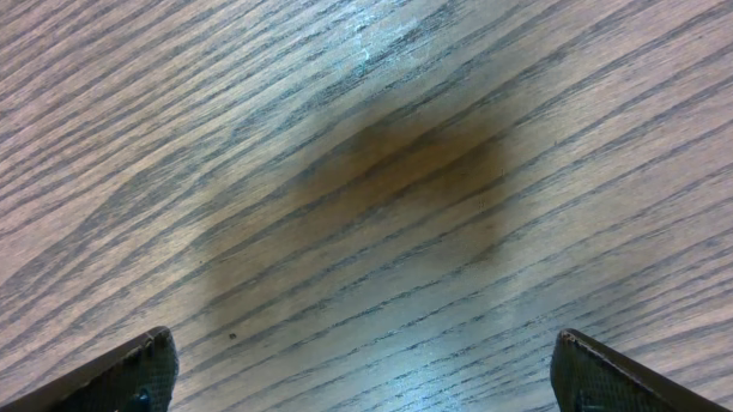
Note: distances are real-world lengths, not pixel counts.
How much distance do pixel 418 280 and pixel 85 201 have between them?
0.12 meters

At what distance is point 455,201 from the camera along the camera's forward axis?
0.12 metres

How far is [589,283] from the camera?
12.4 centimetres

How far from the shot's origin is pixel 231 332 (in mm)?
136

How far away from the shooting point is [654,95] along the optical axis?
0.364 feet

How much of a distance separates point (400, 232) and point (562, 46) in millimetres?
71

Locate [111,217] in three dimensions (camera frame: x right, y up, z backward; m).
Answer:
(-0.086, -0.004, -0.130)

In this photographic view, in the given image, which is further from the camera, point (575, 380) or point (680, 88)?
point (680, 88)

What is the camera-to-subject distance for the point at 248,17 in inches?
4.47

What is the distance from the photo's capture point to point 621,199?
11.8 centimetres

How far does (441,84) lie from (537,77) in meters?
0.03

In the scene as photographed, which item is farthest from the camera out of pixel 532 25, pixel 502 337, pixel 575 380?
pixel 502 337

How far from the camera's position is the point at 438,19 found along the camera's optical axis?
111 mm

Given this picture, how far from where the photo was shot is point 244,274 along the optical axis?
0.430 ft

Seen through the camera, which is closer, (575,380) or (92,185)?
(575,380)

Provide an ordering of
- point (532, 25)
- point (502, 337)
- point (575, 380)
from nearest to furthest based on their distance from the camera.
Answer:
1. point (575, 380)
2. point (532, 25)
3. point (502, 337)

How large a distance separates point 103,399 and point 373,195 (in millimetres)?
82

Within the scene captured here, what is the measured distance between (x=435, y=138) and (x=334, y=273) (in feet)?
0.18

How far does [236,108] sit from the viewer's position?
11.9 centimetres

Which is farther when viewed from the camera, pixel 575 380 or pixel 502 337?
pixel 502 337

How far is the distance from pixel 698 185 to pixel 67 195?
200 mm

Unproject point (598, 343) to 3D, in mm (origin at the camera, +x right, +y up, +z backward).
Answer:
(49, -29, -83)

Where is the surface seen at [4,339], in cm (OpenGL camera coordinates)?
(-13.6, -5.0, -14.3)
